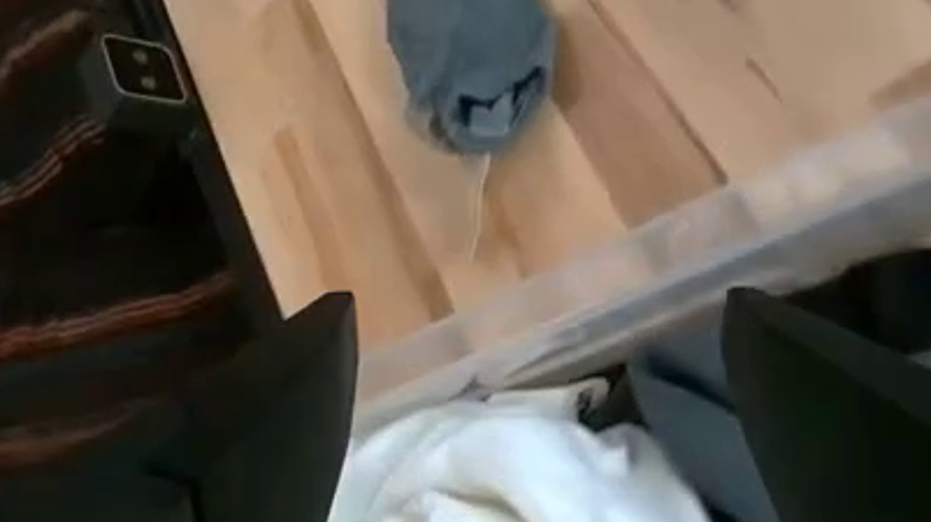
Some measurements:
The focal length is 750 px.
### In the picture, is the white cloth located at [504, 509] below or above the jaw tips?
The white cloth located at [504, 509] appears below the jaw tips in the picture.

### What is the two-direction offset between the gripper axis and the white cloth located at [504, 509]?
You'd move 0.006 m to the left and 0.078 m down.

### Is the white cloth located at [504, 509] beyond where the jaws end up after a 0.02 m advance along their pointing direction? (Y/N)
Y

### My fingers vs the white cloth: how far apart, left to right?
My estimate is 0.006 m to the left.

